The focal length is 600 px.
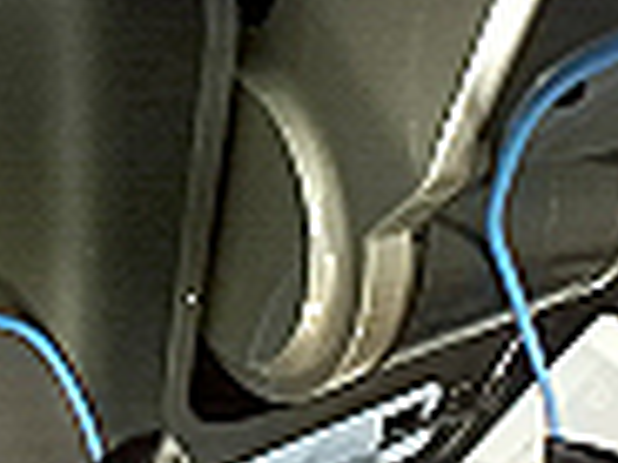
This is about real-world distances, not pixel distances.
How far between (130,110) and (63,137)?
2.5cm

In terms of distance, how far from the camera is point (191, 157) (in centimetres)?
17.9

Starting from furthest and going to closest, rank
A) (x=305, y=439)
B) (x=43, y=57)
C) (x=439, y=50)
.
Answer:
(x=305, y=439) > (x=43, y=57) > (x=439, y=50)

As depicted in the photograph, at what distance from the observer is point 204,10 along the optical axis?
0.531ft

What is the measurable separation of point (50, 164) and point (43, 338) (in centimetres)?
6.3

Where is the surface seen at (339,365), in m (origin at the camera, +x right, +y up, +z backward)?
(0.008, -0.040, -0.180)

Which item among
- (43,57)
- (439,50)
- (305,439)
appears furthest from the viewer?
(305,439)

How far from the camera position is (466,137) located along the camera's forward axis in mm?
150

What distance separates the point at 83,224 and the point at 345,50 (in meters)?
0.11

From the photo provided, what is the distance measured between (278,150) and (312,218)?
22 mm

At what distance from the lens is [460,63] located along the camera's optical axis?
143 mm

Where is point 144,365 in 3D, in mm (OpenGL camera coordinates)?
(-61, -50, -219)

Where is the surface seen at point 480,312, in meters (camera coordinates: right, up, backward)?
(0.056, -0.027, -0.208)

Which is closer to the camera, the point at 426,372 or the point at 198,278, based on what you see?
the point at 198,278

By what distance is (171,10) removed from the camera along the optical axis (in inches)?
6.54

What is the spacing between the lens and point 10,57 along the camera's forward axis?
168 mm

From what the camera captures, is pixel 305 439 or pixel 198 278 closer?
pixel 198 278

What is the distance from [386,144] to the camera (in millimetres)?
156

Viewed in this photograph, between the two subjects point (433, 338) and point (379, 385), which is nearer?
point (433, 338)

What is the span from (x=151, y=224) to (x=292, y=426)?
0.17 m

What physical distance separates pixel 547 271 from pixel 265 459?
17.7 centimetres

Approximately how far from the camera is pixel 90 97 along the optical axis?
18.3 cm

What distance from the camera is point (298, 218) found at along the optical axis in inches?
6.67
